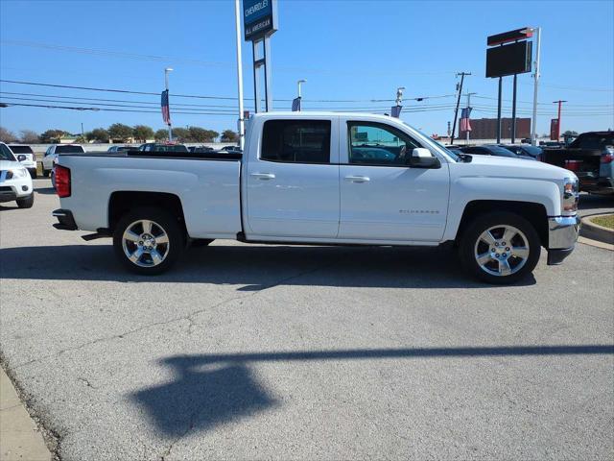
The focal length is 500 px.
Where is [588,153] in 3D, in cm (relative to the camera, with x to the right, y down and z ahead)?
(653, -179, 1171)

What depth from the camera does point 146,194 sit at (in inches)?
248

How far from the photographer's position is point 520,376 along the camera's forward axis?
370cm

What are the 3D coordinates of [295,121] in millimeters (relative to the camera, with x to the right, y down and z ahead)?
(-134, -1322, 6129)

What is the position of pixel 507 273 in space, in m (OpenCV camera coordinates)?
(2.36, 0.50, 5.96)

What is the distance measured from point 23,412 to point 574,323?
15.2ft

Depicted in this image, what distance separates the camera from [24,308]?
16.9 feet

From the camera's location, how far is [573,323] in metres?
4.79

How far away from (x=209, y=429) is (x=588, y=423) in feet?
7.65

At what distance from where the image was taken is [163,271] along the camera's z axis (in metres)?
6.31

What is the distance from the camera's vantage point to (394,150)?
602 cm

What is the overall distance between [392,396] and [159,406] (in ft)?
5.06

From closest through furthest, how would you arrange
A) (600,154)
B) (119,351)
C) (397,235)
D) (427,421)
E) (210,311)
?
(427,421) → (119,351) → (210,311) → (397,235) → (600,154)

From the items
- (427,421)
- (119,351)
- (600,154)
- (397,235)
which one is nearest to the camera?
(427,421)

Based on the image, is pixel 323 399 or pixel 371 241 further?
pixel 371 241

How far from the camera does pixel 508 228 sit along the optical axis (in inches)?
232

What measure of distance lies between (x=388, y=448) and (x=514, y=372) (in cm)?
144

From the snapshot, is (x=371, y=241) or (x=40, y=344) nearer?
(x=40, y=344)

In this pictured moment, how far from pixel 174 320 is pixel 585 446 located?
3.48 meters

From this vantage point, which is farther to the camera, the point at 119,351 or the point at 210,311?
the point at 210,311

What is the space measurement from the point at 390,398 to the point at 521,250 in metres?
3.33

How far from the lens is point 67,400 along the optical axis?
11.0 ft

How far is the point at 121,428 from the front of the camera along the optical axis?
3.04 meters
